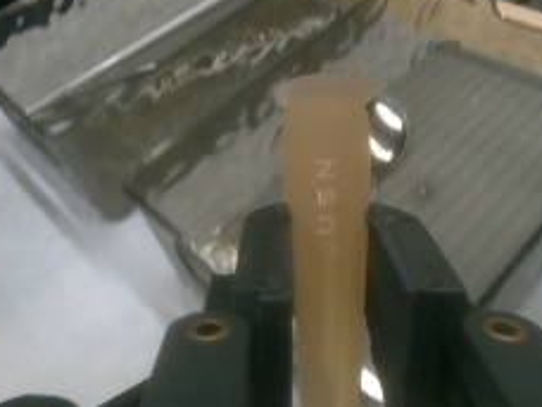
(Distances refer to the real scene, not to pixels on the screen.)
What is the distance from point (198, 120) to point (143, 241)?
9.4 cm

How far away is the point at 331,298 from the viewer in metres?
0.083

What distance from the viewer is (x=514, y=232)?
267 millimetres

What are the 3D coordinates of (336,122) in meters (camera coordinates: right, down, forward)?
(0.011, -0.013, 0.086)

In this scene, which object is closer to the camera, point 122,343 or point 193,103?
point 122,343

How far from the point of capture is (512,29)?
0.332 m

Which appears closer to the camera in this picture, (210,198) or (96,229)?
(210,198)

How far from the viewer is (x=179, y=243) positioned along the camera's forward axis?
214mm

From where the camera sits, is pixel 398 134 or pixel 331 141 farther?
pixel 398 134

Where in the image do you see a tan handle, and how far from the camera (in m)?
(326, 198), 0.084 m

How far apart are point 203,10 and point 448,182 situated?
0.899 feet

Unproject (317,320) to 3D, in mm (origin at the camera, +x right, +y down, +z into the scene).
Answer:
(8, 19, 83)

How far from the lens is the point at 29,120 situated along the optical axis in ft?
0.896

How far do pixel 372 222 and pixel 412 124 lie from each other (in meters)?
0.258

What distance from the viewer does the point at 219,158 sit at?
0.889 feet

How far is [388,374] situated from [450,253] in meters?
0.201

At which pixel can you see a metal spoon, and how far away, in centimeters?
(391, 122), 31.7 centimeters

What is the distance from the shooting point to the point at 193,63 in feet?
0.981

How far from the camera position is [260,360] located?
7.1 centimetres
